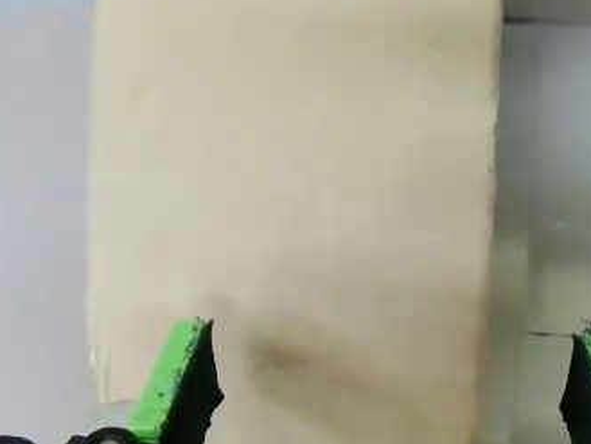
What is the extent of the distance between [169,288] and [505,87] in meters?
0.147

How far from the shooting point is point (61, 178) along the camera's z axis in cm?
32.8

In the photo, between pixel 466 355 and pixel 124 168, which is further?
pixel 124 168

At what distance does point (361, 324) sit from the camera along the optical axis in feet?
0.476

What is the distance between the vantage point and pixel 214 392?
142 mm

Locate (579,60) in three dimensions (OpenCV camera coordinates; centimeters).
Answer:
(10.8, -6.1, 22.7)

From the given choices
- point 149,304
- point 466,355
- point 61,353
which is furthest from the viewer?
point 61,353

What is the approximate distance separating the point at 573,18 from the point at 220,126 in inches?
5.57

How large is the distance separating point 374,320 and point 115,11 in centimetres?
11.6

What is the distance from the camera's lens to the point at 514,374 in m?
0.248

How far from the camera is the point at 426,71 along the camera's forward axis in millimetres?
132

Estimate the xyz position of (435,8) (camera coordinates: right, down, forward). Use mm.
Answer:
(29, -45, 130)

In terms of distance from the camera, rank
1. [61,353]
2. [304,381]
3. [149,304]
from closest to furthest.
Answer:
[304,381]
[149,304]
[61,353]

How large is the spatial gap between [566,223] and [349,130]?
0.133 m

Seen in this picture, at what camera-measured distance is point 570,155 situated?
233mm

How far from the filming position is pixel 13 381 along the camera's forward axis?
14.19 inches

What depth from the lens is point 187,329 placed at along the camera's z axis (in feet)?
0.454

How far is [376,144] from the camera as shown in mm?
139

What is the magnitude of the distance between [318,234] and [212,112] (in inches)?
1.69

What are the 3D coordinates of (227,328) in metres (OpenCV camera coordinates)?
(-0.018, 0.027, 0.167)

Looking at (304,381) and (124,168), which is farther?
(124,168)

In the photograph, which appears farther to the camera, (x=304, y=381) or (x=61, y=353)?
(x=61, y=353)

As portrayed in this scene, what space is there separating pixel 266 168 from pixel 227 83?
0.024 m
